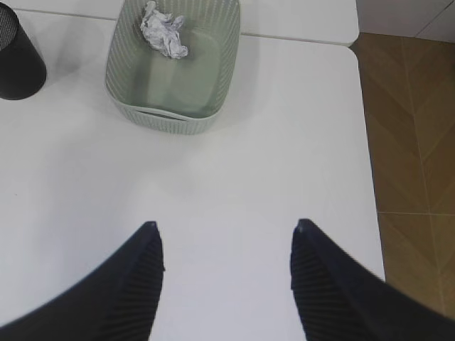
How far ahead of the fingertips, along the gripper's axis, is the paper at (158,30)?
Approximately 418mm.
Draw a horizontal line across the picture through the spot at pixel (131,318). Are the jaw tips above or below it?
Above.
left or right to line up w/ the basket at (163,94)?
Left.
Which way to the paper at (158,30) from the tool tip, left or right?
Left.
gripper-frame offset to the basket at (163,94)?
Left by 84mm; down by 57mm; forward by 414mm.
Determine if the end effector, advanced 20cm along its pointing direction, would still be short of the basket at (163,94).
Yes.
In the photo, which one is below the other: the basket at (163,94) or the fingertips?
The fingertips.
